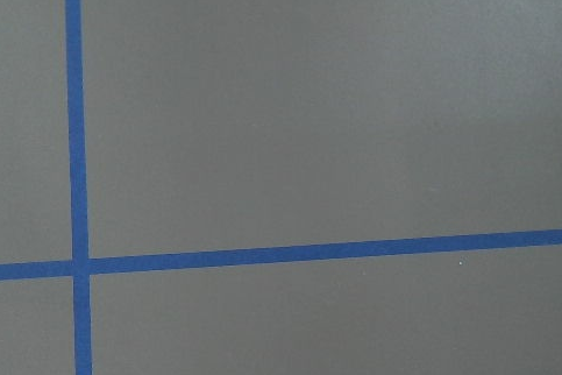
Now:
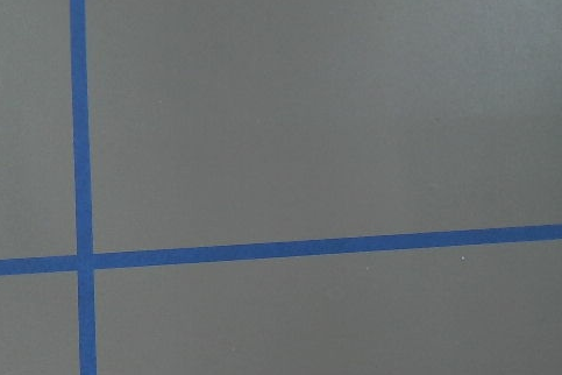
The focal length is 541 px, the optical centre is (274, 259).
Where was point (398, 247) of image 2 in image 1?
[396, 252]
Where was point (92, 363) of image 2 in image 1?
[88, 369]
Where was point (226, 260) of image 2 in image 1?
[222, 265]
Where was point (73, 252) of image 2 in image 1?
[69, 257]
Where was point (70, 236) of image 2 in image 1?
[66, 241]
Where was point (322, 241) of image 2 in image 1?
[320, 246]
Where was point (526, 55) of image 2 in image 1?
[525, 58]
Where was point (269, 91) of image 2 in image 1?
[266, 95]
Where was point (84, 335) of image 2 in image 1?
[80, 341]
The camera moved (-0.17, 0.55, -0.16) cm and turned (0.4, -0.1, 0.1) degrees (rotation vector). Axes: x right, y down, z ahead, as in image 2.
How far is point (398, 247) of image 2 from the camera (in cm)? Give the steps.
In image 1: (396, 252)
Lens distortion: small
With the camera's turn undone = (396, 252) rotated by (-0.4, 0.1, -0.1) degrees = (397, 256)
Parallax in y = 256 - 247 = 9 px, too small to triangulate
Estimated depth ≈ 35.4 cm
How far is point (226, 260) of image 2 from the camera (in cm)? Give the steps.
In image 1: (222, 265)
Lens distortion: small
With the camera's turn undone = (222, 265) rotated by (-0.4, 0.1, -0.1) degrees = (223, 269)
Parallax in y = 269 - 260 = 9 px, too small to triangulate
Estimated depth ≈ 34.7 cm
